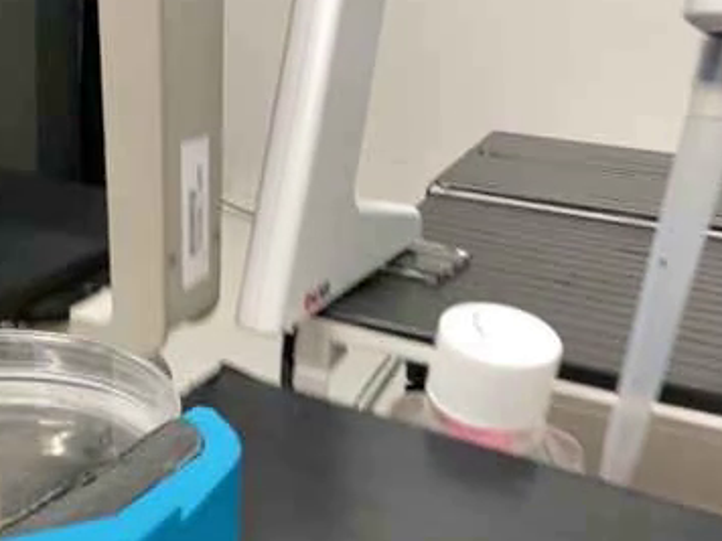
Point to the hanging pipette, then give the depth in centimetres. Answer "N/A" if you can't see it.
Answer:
column 672, row 262, 29.3 centimeters
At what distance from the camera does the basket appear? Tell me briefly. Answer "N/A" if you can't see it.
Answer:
N/A
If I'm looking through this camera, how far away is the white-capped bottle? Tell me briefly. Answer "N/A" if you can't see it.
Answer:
It's about 28.3 centimeters away.
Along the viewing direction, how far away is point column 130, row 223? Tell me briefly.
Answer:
Around 30.8 centimeters.
